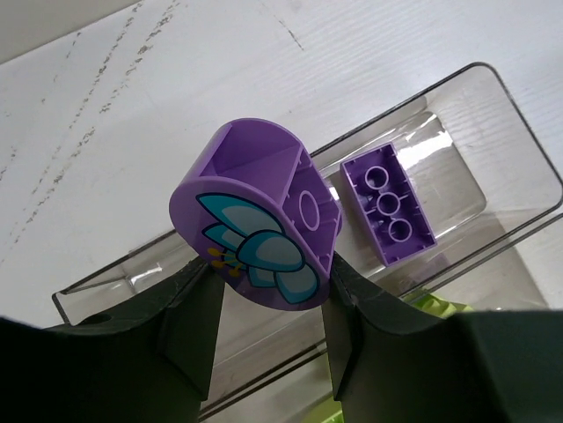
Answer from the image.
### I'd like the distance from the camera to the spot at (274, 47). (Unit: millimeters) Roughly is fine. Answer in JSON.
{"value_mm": 215}

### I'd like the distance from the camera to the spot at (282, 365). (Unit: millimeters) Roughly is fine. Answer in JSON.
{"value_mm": 203}

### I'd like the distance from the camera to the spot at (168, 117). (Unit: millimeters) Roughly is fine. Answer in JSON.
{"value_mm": 212}

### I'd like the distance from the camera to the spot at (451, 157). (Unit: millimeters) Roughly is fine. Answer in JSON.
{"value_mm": 212}

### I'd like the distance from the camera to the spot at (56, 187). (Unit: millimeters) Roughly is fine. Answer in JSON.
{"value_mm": 210}

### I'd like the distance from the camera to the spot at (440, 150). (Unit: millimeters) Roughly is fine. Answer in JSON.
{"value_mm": 213}

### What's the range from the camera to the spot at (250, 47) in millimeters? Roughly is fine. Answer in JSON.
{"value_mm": 214}

